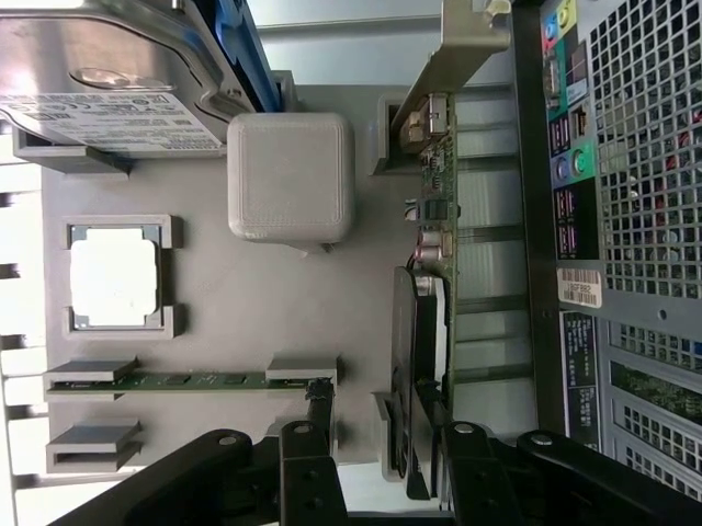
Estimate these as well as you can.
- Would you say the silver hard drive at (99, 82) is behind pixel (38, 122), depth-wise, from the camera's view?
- No.
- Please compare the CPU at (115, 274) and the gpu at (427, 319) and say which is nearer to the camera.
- The gpu.
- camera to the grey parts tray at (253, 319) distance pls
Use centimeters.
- Around 23.5 cm.
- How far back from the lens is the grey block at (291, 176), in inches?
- Around 3.7 in.
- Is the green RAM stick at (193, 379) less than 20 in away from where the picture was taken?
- Yes.
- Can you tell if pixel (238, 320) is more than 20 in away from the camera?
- No.
